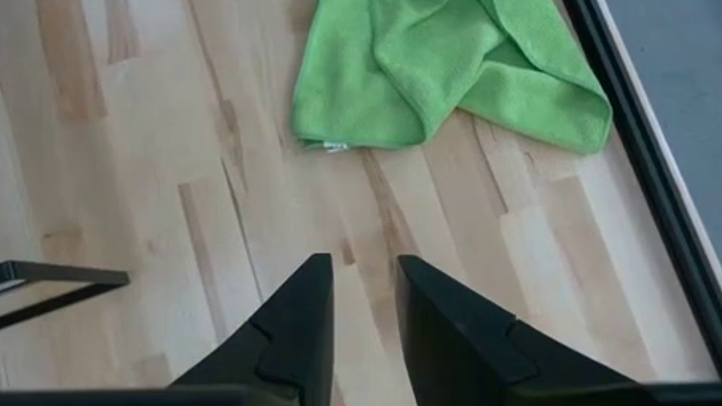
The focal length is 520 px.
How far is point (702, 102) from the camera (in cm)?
149.5
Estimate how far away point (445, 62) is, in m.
0.461
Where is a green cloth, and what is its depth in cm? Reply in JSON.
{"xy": [440, 54], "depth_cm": 46.5}
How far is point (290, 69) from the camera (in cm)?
48.4
